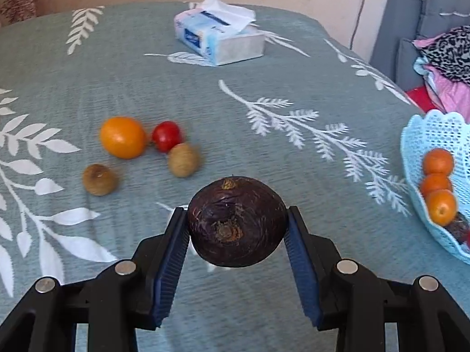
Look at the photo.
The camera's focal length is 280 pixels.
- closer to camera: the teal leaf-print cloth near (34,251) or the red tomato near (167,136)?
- From the camera's viewpoint, the closer of the teal leaf-print cloth near (34,251) and the red tomato near (167,136) is the teal leaf-print cloth.
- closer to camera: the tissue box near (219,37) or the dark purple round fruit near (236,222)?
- From the camera's viewpoint, the closer of the tissue box near (219,37) and the dark purple round fruit near (236,222) is the dark purple round fruit.
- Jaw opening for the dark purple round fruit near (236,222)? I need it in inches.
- In reality, the dark purple round fruit near (236,222) is 1.6 in wide.
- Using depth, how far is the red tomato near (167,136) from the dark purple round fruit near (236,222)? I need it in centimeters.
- The segment joining the red tomato near (167,136) and the dark purple round fruit near (236,222) has a length of 15.6 cm.
